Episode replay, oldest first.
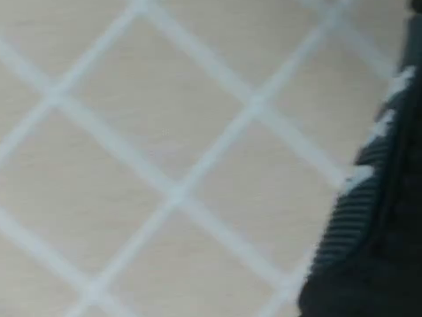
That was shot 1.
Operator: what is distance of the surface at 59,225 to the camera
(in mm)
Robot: 252mm
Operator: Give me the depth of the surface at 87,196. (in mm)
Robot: 253mm
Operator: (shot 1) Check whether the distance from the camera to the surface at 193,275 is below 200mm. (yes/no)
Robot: no
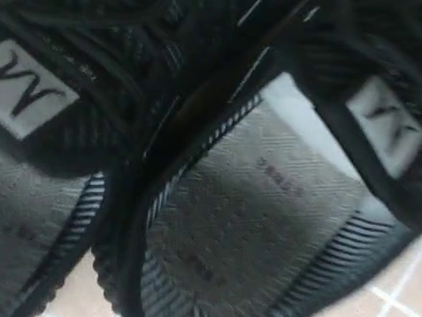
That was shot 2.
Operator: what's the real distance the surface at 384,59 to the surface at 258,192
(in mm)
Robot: 62mm
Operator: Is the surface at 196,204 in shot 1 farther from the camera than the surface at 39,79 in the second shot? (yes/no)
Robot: yes
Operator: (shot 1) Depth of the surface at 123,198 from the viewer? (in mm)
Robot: 255mm
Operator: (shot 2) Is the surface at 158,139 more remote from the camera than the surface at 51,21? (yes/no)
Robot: yes
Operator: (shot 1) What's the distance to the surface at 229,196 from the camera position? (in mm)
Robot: 261mm
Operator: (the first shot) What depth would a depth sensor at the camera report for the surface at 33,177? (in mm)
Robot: 249mm
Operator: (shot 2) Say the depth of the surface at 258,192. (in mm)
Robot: 268mm
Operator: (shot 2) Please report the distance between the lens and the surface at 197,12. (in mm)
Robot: 258mm
